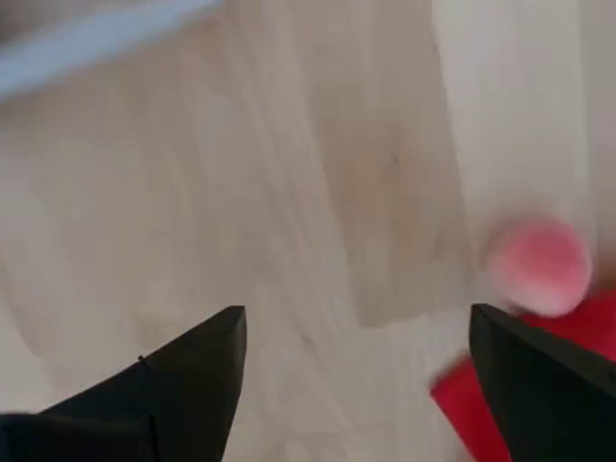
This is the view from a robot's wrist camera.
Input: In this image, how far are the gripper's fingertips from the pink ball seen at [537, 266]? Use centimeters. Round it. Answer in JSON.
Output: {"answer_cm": 8}
